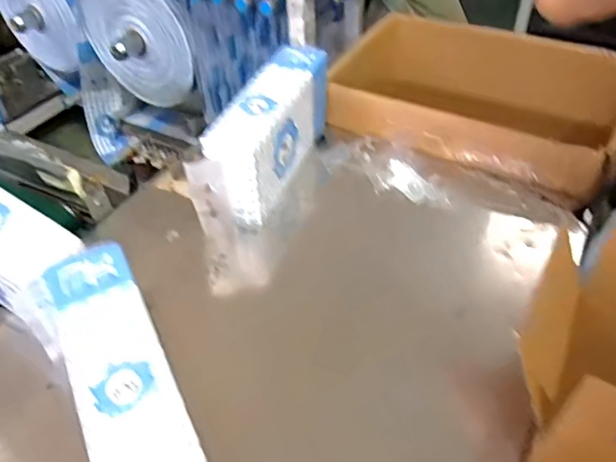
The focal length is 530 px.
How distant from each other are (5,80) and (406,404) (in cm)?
229.3

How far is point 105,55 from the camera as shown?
1922mm

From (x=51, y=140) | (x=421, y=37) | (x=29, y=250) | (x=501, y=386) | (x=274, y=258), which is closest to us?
(x=29, y=250)

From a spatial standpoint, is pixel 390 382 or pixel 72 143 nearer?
pixel 390 382

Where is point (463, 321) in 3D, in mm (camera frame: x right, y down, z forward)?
(243, 141, 827)

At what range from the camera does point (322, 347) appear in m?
0.87

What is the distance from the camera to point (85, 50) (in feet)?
6.39

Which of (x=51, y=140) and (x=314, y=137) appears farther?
(x=51, y=140)

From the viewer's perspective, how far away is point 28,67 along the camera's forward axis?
2315 mm

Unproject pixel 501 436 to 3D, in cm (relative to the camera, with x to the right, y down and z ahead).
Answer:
(27.9, 29.6, 76.2)

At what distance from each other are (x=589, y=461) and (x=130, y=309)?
492 mm

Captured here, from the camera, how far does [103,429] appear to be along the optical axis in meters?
0.47

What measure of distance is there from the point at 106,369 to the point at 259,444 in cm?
37.9

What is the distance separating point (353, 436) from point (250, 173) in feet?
1.43

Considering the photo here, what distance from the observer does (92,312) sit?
0.58 meters

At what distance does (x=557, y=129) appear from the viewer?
1.17 m

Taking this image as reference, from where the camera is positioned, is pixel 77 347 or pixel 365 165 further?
pixel 365 165

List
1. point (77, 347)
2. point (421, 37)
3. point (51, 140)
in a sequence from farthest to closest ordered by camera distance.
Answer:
1. point (51, 140)
2. point (421, 37)
3. point (77, 347)

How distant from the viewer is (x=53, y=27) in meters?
1.96

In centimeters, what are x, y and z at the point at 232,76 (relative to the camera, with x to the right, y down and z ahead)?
(-23.9, -48.6, 167.2)

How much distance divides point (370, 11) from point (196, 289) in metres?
1.07

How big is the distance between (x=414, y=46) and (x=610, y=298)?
0.77m

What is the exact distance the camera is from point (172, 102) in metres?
1.99
